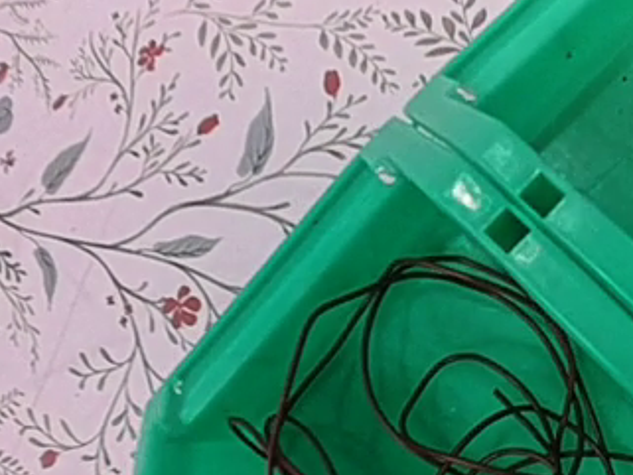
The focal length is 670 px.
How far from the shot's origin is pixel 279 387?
0.20m

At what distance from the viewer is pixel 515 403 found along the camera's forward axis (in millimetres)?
190

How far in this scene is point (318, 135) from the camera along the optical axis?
233mm

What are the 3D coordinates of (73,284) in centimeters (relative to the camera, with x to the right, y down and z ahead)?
(-10.0, 1.7, 26.6)

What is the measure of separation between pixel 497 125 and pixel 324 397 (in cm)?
11.5

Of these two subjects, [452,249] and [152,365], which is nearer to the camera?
[452,249]

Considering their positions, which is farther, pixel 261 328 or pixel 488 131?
pixel 261 328

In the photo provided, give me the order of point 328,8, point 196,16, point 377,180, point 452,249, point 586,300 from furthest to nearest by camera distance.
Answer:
point 196,16 > point 328,8 > point 452,249 > point 377,180 > point 586,300

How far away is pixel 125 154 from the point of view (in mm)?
266

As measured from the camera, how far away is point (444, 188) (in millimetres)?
132

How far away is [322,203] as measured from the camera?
0.19 m

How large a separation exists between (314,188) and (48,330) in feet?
0.43

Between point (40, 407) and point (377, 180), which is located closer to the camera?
point (377, 180)

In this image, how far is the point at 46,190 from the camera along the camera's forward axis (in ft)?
0.92

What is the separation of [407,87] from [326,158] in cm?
3.6

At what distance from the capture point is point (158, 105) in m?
0.26

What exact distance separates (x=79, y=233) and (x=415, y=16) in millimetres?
156

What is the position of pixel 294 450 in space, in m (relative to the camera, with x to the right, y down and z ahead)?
(-0.008, 0.067, 0.207)

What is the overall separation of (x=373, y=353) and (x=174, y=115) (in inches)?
4.84

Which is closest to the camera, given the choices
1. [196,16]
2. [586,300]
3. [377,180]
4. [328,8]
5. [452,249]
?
[586,300]

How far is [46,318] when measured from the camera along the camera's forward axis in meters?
0.27

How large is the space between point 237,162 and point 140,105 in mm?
56

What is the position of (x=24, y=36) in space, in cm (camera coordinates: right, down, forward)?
(-14.6, -10.1, 30.6)
